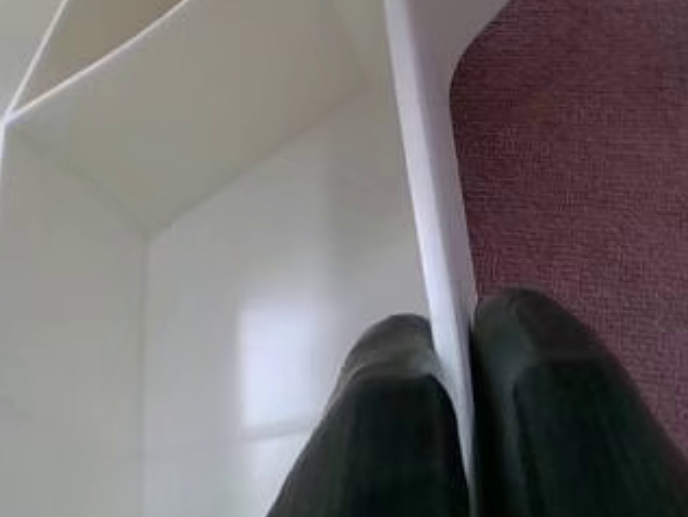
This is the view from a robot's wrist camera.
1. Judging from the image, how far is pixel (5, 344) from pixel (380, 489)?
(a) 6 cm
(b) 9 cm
b
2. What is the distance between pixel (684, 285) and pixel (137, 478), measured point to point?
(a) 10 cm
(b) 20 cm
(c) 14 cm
a
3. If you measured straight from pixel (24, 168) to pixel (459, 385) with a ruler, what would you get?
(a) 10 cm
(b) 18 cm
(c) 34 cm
a
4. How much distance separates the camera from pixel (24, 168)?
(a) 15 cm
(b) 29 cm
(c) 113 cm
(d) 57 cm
a
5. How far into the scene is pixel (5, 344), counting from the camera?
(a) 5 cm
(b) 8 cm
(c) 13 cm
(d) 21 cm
c
